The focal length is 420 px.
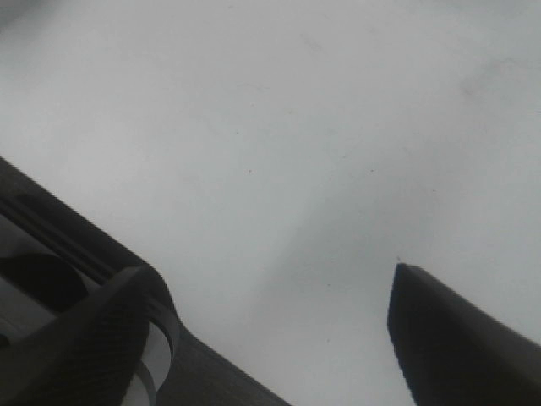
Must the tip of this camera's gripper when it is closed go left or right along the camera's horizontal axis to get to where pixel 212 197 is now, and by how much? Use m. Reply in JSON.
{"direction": "left", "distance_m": 0.048}

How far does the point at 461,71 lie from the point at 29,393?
1.292 feet

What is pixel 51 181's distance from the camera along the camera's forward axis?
338mm

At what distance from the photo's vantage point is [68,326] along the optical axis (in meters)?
0.084

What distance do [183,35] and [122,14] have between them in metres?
0.052

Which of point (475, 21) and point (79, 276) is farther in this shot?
point (475, 21)

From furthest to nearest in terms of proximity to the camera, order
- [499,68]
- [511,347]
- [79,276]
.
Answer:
[499,68], [79,276], [511,347]

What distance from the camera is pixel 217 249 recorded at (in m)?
0.344

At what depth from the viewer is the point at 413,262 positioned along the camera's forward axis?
357mm

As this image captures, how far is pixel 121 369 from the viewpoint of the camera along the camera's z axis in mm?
99

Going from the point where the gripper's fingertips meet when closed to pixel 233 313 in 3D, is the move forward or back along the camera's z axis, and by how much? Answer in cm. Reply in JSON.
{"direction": "forward", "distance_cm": 22.1}

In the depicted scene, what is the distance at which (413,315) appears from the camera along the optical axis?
0.105 metres

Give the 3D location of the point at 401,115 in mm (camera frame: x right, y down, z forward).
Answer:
(113, -61, 366)

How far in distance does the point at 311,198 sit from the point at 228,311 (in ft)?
0.375

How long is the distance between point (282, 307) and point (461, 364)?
27.0 cm

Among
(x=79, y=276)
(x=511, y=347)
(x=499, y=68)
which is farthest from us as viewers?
(x=499, y=68)

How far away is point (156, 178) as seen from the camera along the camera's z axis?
0.343 m

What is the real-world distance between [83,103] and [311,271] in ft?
0.757

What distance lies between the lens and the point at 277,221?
1.148ft

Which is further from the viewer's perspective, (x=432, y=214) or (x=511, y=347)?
(x=432, y=214)

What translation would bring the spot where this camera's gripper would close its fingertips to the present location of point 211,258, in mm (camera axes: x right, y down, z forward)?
(-48, 27, 223)

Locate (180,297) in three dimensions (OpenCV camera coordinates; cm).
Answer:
(-7.2, 8.9, 34.0)

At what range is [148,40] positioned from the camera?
350 mm

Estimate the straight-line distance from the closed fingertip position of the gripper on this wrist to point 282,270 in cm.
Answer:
23.0

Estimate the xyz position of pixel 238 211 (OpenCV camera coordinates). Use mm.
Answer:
(-26, 20, 348)

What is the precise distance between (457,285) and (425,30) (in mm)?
221
